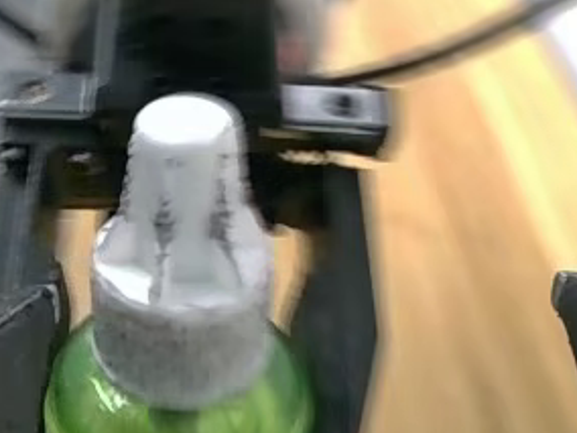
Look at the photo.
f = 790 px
- Suppose the right side of the image were blacked out. Would the white cap at pixel (x=185, y=255) be hidden?
- no
- Starting at the middle of the photo, does the path to the white cap at pixel (x=185, y=255) head away from or towards the right border?
- away from
- To crop the bottle at pixel (x=181, y=405) out of the photo while keeping the white cap at pixel (x=185, y=255), which edge should you trim from: top or bottom?
- bottom
